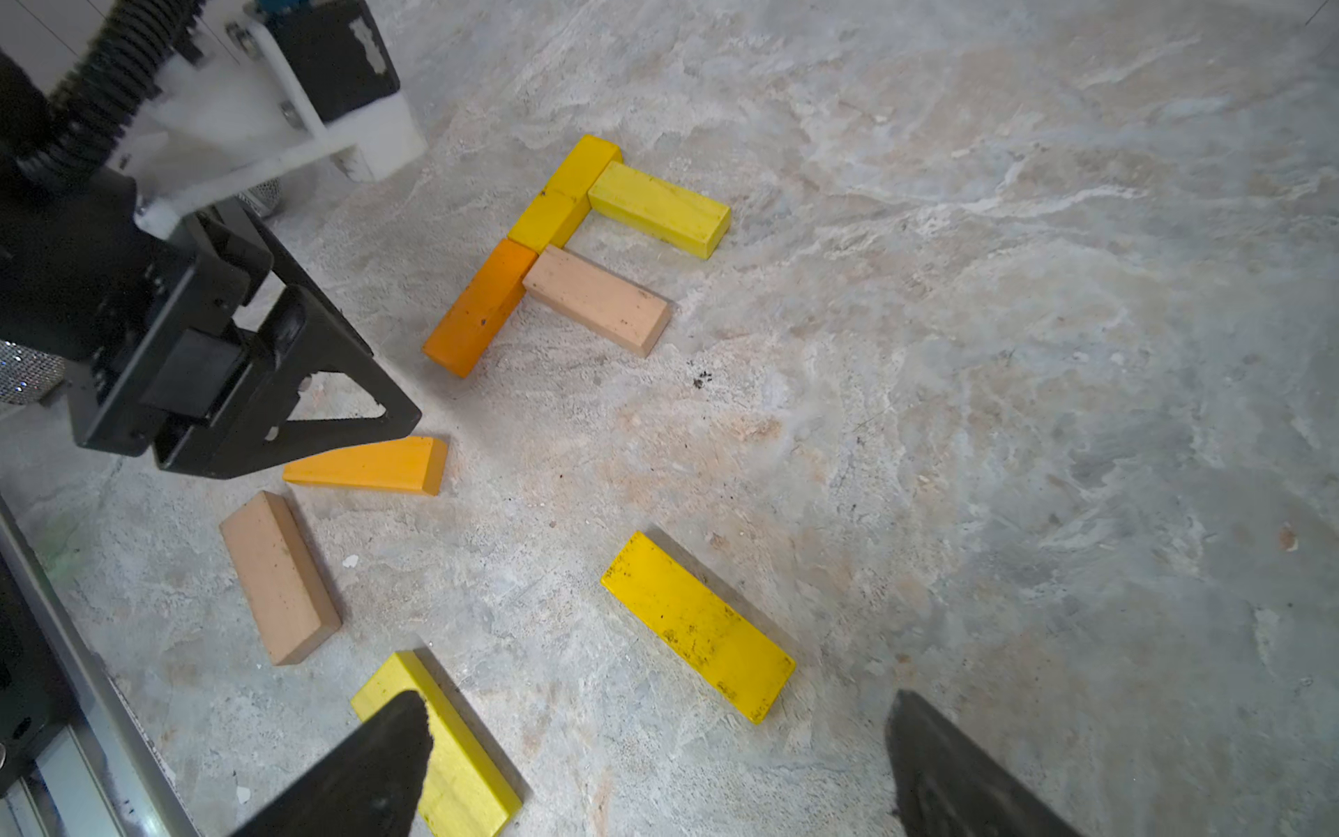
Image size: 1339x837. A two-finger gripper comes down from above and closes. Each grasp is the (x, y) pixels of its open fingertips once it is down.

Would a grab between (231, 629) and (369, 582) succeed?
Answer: Yes

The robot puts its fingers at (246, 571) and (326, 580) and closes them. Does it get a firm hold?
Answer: No

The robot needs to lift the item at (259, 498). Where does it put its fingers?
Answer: [[245, 610], [325, 541]]

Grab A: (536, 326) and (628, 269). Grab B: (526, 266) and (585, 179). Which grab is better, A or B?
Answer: A

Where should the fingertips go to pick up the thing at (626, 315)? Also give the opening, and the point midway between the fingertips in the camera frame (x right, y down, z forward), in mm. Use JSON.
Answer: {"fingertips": [[550, 329], [597, 257]], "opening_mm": 56, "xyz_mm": [-48, -89, 300]}

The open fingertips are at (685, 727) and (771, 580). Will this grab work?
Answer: Yes

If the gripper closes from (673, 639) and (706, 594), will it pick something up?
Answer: No

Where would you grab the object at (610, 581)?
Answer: [[660, 670], [726, 573]]

